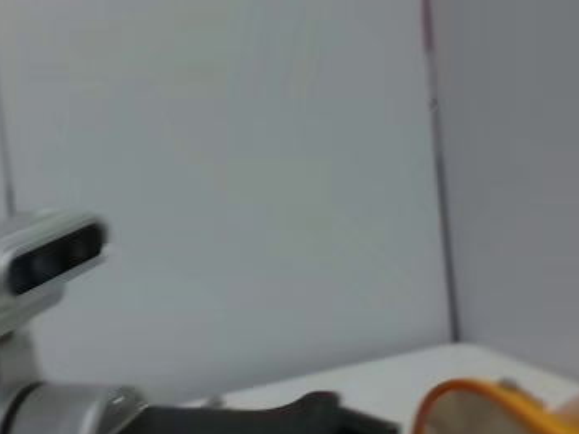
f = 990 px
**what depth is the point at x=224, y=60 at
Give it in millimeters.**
About 890 mm from the camera.

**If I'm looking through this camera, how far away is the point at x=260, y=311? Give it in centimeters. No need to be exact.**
Approximately 93 cm.

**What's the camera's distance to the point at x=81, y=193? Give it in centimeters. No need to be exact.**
Roughly 86 cm.

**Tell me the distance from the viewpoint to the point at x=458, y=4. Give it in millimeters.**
The point at x=458, y=4 sits about 899 mm away.

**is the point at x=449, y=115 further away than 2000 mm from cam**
No

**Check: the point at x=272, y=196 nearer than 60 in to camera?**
Yes

